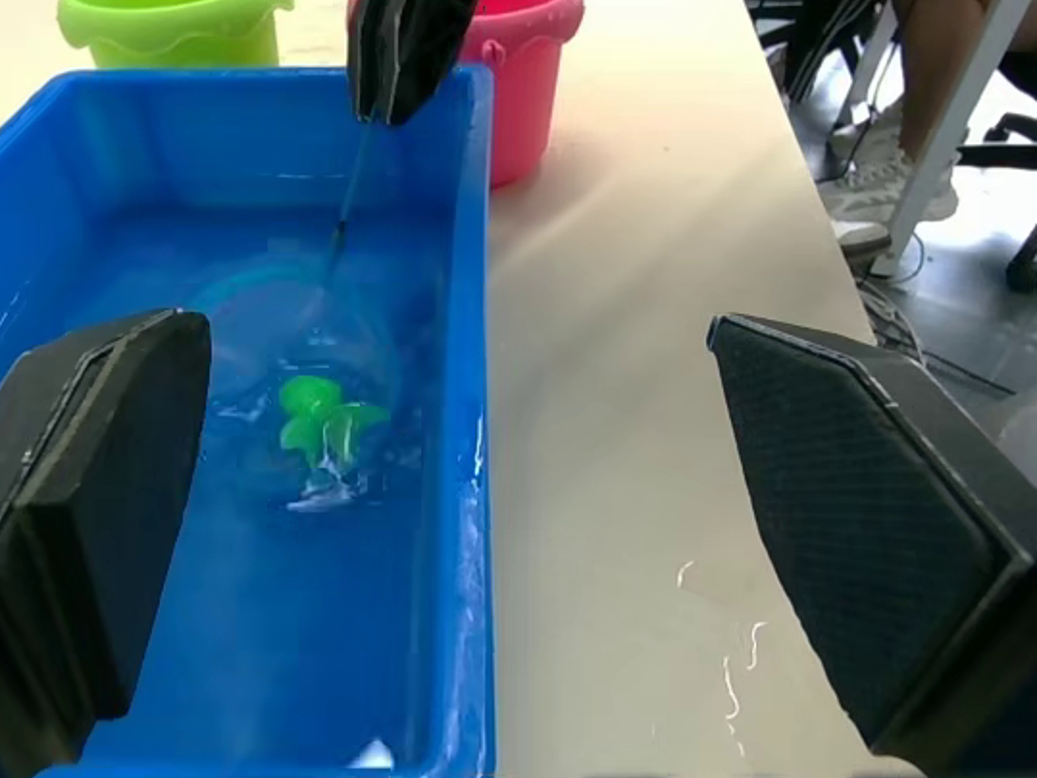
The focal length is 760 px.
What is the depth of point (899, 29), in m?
1.220
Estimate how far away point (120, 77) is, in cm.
32.1
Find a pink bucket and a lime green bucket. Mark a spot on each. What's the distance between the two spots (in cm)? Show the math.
Pink bucket: at (522, 33), depth ≈ 28.9 cm
Lime green bucket: at (187, 14), depth ≈ 34.0 cm
Gap in the image plane ≈ 14.7 cm
Depth gap = 34.0 - 28.9 = 5.1 cm
Total distance = sqrt(gap in the image plane^2 + depth gap^2) = sqrt(14.7^2 + 5.1^2) = 15.6 cm
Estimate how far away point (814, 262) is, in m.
0.329
